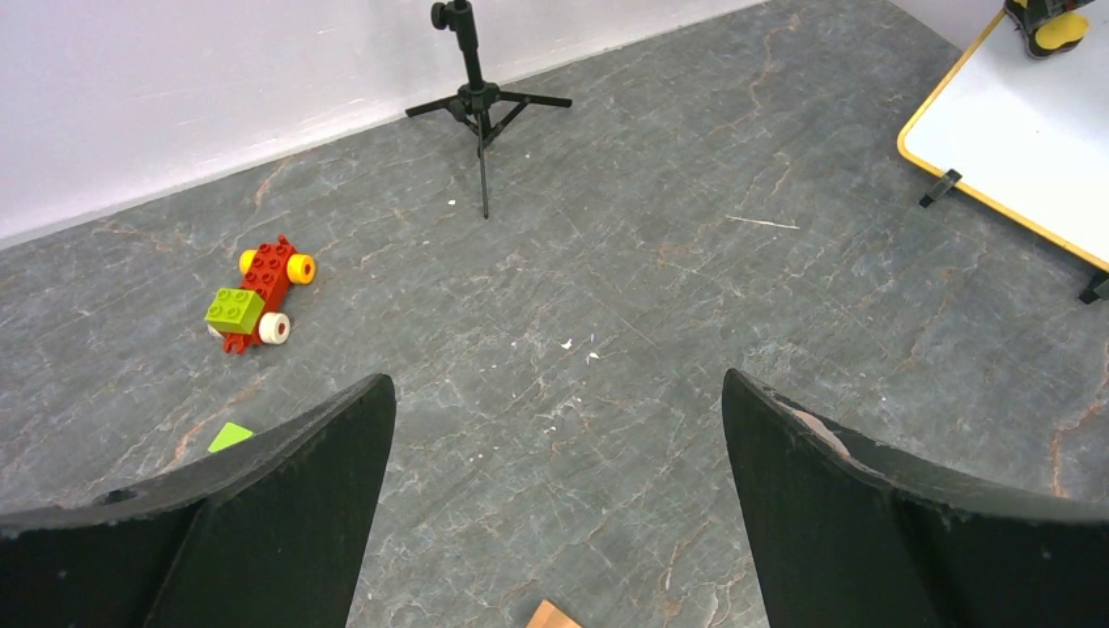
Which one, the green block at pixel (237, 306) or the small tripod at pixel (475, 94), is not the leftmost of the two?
the small tripod

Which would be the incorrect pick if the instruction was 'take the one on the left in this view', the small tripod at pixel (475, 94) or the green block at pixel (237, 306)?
the small tripod

